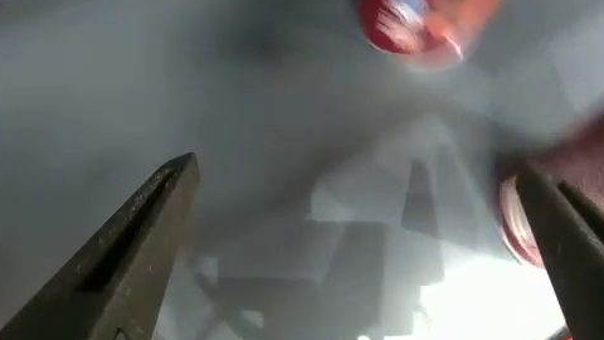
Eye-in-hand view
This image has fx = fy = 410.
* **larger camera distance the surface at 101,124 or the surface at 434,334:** the surface at 101,124
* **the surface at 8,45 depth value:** 0.240m
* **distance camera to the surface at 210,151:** 0.218m
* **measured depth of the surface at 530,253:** 0.188m
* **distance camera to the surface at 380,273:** 0.195m
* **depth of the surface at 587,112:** 0.209m
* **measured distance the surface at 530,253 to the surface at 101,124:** 0.226m
